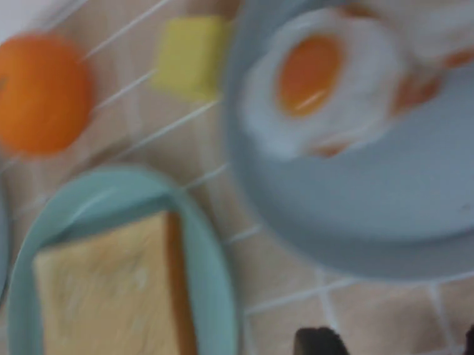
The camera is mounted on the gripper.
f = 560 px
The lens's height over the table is 26.5 centimeters.
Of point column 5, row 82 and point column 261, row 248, point column 261, row 248 is lower.
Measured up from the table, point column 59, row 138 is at 1.7 centimeters.
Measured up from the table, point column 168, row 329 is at 2.1 centimeters.
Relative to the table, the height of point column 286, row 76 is 1.9 centimeters.
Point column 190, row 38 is 3.2 centimeters above the table.
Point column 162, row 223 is 2.0 centimeters above the table.
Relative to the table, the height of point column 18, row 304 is 1.7 centimeters.
